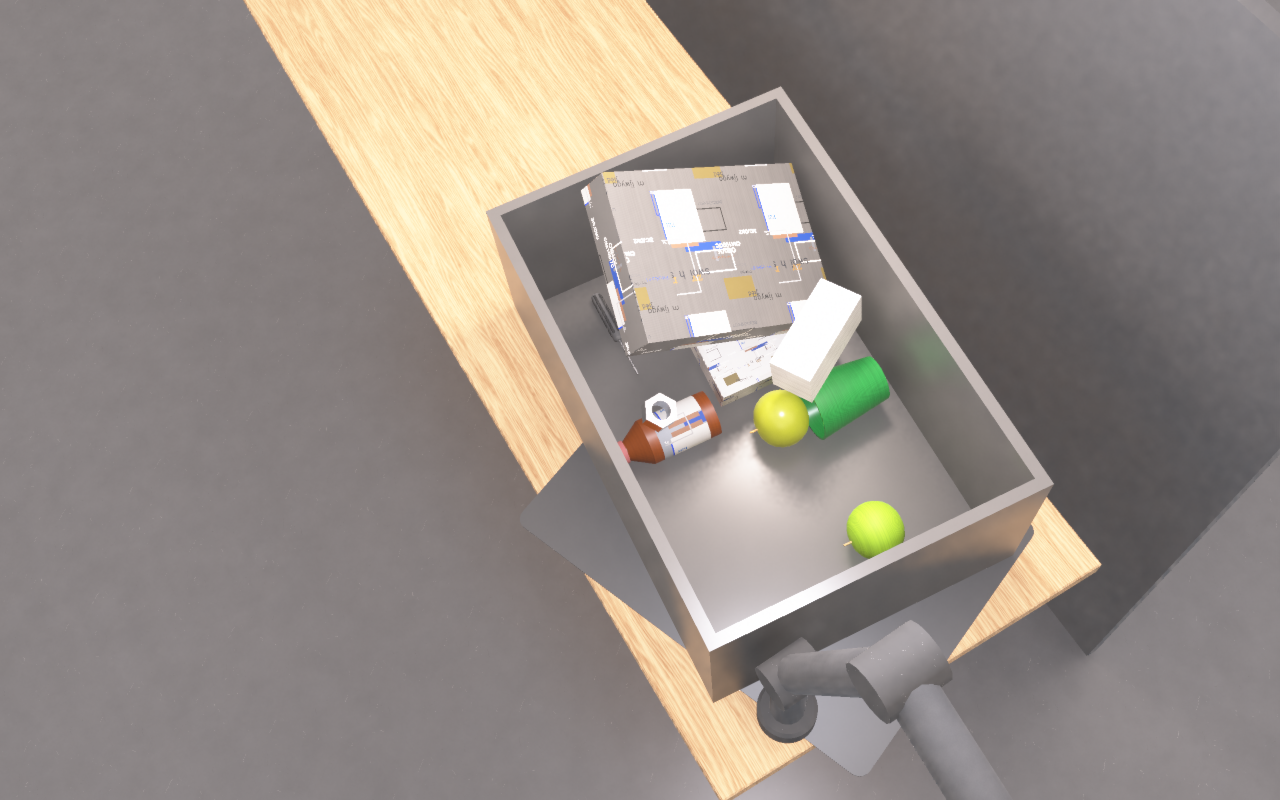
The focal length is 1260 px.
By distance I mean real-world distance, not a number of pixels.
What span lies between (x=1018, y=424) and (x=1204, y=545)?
1.858ft

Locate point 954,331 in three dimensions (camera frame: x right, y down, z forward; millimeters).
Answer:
(513, -112, 2057)

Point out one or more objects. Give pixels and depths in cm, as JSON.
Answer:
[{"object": "cup", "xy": [846, 396], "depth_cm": 153.1}, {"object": "screwdriver", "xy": [609, 321], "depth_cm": 167.0}]

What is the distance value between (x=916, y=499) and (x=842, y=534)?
0.336ft

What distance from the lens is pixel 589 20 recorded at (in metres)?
1.934

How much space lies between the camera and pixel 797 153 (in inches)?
62.00

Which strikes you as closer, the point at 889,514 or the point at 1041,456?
the point at 889,514

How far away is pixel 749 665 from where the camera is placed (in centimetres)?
138.0

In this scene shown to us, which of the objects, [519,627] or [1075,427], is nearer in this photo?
[1075,427]

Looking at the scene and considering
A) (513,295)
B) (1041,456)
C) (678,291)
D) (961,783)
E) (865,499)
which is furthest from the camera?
(1041,456)

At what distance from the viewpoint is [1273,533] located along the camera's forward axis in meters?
2.309

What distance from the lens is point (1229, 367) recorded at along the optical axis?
56.95 inches

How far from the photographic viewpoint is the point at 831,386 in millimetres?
1532

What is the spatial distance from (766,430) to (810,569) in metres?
0.176

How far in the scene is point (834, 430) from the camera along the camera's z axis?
1546mm

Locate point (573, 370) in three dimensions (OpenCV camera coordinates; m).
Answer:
(-0.074, -0.033, 1.410)

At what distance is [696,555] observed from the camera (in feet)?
5.024

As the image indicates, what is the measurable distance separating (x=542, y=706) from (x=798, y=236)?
1.089 metres
